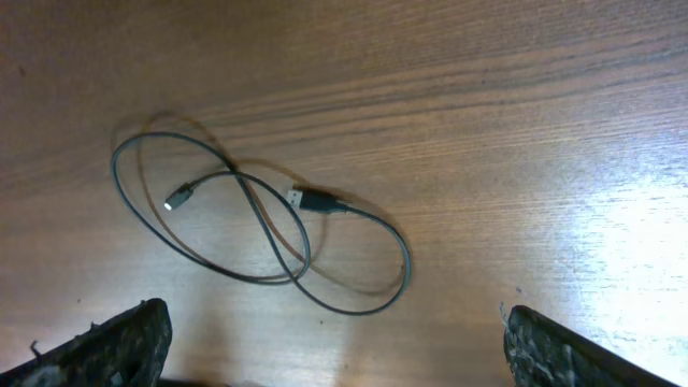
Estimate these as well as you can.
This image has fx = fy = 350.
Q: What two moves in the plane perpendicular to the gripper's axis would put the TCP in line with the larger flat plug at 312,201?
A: 2.4 cm to the left; 4.9 cm down
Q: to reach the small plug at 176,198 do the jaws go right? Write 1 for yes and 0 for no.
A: 0
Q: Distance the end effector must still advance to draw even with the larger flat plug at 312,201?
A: 17.5 cm
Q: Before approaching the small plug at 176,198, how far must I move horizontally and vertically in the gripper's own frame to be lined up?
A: 15.2 cm to the left; 6.6 cm down
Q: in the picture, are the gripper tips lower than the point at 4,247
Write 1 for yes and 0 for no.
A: 1
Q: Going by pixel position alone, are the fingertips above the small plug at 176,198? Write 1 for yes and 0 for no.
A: 0
